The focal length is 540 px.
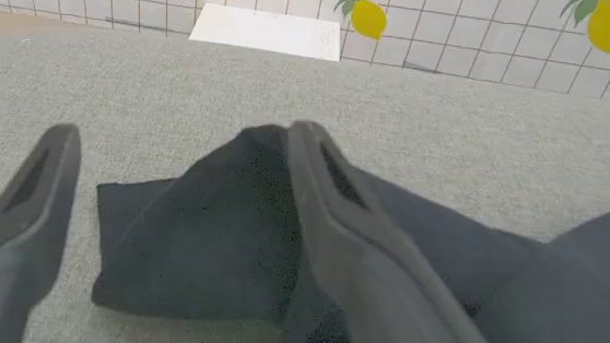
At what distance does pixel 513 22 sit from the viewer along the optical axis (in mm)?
857

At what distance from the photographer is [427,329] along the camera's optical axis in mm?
73

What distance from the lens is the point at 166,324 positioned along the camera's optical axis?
198 millimetres

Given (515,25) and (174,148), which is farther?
(515,25)

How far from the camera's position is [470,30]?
868 millimetres

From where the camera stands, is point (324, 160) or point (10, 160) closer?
point (324, 160)

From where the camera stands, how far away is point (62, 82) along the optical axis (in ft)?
0.997

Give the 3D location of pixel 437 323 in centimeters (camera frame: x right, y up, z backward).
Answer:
(1.5, -1.8, -7.4)

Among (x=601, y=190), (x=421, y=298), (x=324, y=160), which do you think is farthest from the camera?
(x=601, y=190)

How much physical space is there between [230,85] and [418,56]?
0.629 meters

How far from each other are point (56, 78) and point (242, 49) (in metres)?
0.127

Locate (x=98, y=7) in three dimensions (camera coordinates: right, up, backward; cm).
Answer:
(-34.7, 28.3, -85.0)

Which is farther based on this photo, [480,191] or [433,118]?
[433,118]

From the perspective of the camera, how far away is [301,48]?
2.580 ft

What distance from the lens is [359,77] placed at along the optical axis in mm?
352

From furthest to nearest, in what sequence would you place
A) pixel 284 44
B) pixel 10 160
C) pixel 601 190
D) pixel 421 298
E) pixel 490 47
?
pixel 490 47 → pixel 284 44 → pixel 601 190 → pixel 10 160 → pixel 421 298

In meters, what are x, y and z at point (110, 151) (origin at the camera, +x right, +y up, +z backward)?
(-0.098, 0.009, -0.262)

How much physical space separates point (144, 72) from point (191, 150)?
0.274 feet

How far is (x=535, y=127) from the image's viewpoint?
336 mm

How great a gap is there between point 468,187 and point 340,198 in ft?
0.643

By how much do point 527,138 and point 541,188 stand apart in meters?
0.044

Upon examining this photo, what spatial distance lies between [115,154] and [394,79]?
0.186 meters

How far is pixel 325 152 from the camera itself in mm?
104
